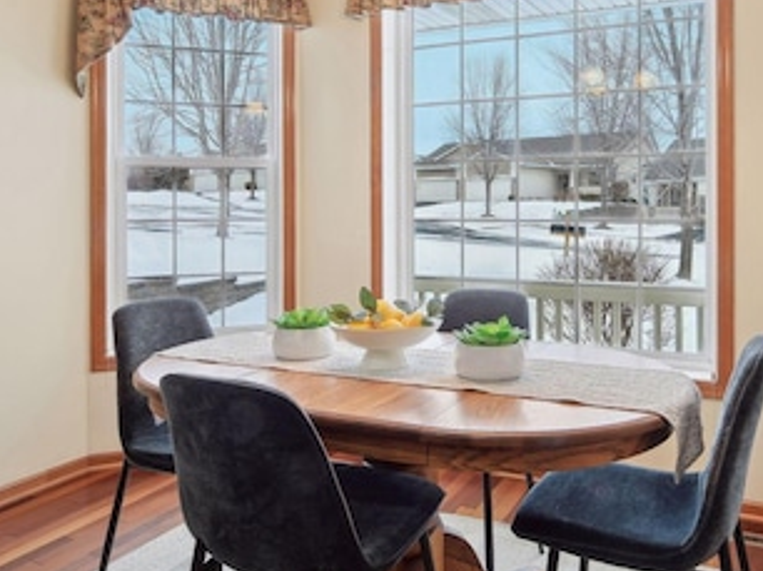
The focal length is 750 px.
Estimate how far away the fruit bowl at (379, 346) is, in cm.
200.0
